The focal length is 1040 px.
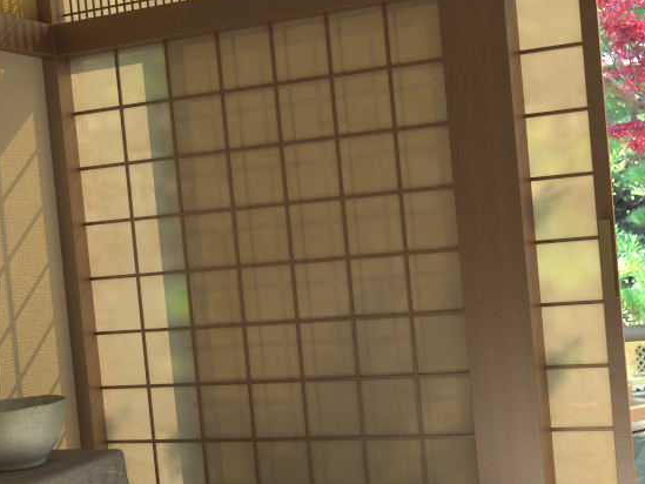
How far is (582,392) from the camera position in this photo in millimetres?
4033

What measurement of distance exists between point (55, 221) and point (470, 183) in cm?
192

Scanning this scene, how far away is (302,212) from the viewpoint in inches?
172

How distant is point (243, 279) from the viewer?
14.8 ft

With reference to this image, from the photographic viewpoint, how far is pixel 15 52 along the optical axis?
4.58 metres

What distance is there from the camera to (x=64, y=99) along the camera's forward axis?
4760 millimetres

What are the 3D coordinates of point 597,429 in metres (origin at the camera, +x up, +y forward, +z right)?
(-0.73, 4.01, 1.08)

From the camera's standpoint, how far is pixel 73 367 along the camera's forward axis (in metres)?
4.77

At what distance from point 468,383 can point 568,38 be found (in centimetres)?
141

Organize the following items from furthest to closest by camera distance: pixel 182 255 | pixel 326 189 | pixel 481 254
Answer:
pixel 182 255 > pixel 326 189 > pixel 481 254

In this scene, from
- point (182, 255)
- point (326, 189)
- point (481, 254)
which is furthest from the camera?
point (182, 255)

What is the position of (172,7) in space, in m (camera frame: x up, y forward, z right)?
(0.99, 4.49, -0.63)

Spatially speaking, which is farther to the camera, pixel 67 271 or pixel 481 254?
pixel 67 271

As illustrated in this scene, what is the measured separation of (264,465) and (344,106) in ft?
5.16

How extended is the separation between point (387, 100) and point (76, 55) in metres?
1.49

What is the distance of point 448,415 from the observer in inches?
163

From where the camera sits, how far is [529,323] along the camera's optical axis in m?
3.90

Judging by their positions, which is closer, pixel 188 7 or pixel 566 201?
pixel 566 201

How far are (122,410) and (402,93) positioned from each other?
1929 mm

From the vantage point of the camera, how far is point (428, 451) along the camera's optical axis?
13.7 feet

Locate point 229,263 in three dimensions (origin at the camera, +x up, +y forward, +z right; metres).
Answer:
(-0.09, 4.52, -0.40)

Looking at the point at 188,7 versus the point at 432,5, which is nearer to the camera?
the point at 432,5

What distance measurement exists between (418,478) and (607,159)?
1.49m
